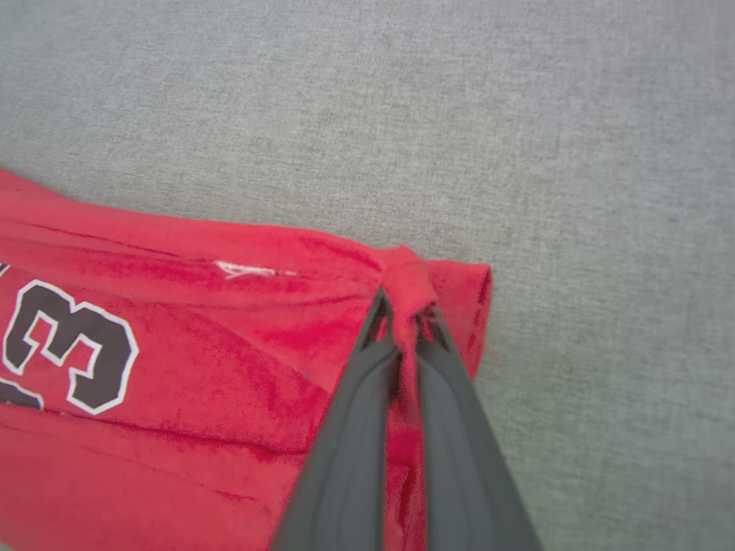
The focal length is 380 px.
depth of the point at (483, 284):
139 mm
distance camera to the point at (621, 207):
136 mm
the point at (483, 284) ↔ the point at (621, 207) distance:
62 mm
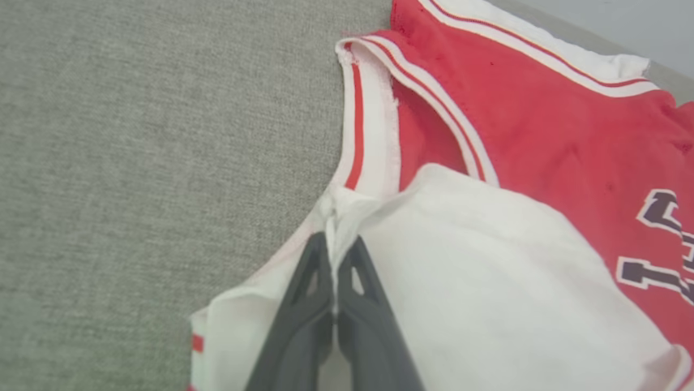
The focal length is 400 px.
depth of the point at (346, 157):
152 mm
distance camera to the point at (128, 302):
105 mm
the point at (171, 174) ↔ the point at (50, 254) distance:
40 mm
